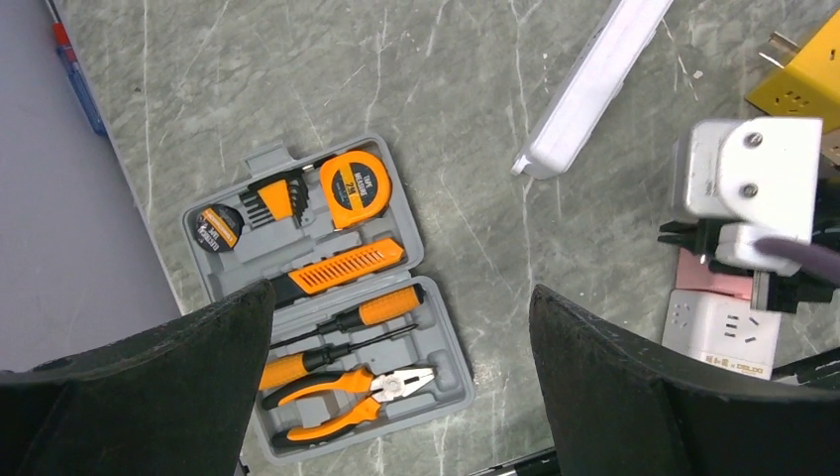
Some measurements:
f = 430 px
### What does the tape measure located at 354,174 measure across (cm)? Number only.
5.6

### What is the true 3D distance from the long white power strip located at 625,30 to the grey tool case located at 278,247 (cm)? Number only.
31.9

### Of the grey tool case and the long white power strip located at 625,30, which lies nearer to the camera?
long white power strip

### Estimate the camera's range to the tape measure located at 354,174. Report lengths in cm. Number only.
36.4

